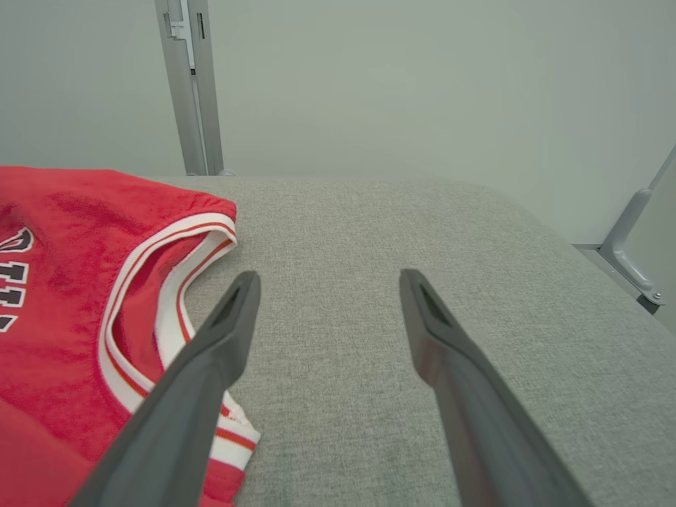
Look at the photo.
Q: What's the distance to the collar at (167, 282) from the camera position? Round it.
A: From the lens, the collar at (167, 282) is about 20 centimeters away.
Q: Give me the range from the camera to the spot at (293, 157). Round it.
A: Measured from the camera, the spot at (293, 157) is 69 centimeters away.
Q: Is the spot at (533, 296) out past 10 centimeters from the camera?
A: yes
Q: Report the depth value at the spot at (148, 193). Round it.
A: Measured from the camera, the spot at (148, 193) is 22 centimeters away.
